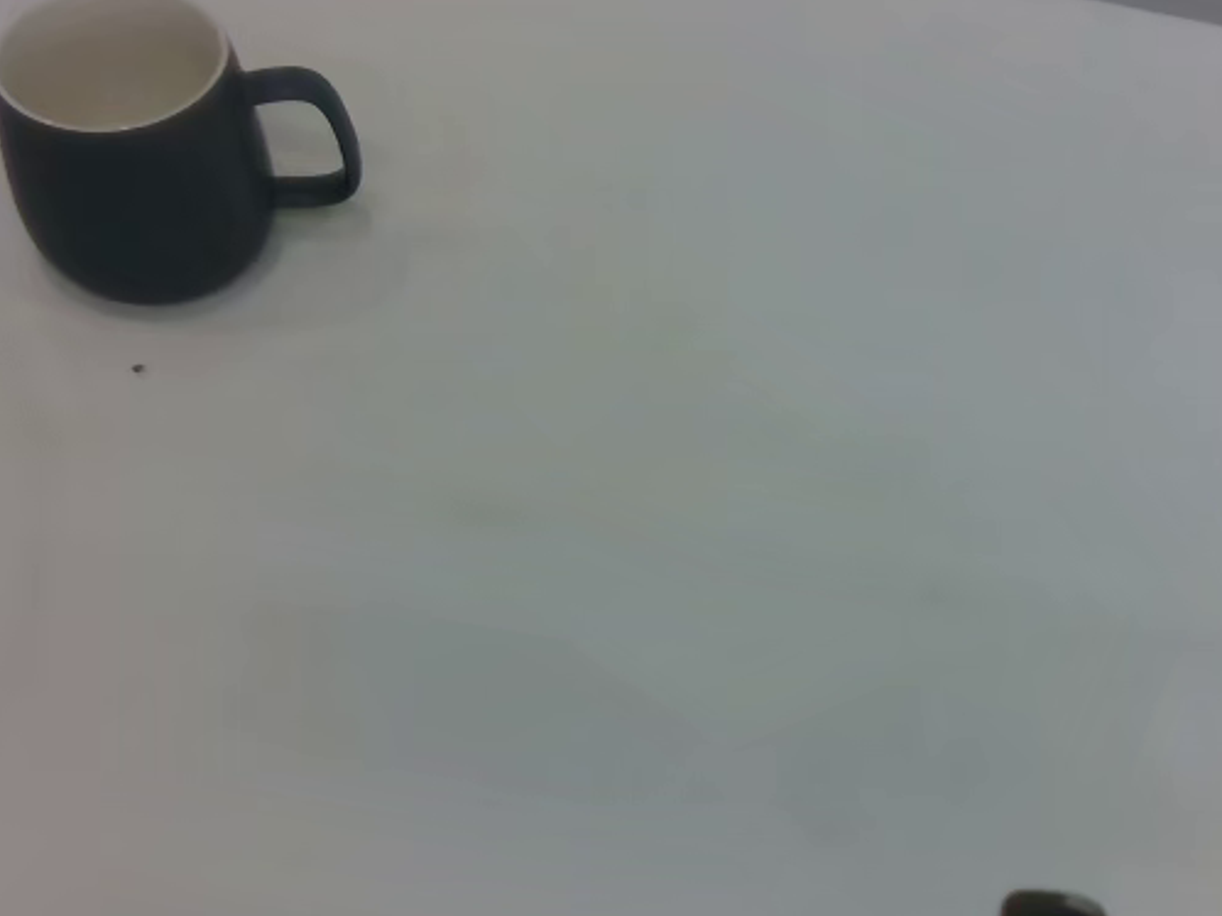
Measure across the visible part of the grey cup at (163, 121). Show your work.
Physical span ≈ 10.2 cm
Endpoints: (22, 224), (240, 66)
Apparent span = √((240 - 22)² + (224 - 66)²) = 269 px
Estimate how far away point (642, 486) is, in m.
0.55
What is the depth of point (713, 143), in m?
0.64
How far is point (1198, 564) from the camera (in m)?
0.55
